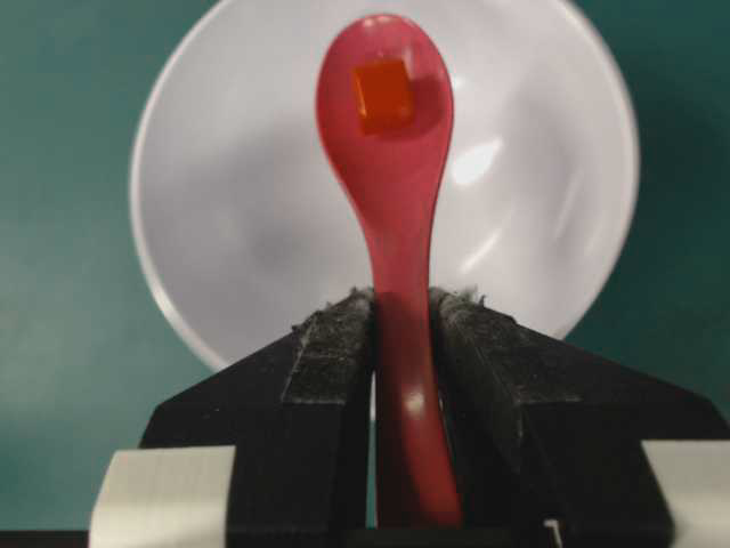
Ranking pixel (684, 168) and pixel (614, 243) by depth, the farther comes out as pixel (684, 168).
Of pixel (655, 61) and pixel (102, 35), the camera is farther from pixel (102, 35).
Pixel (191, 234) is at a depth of 25.2 centimetres.
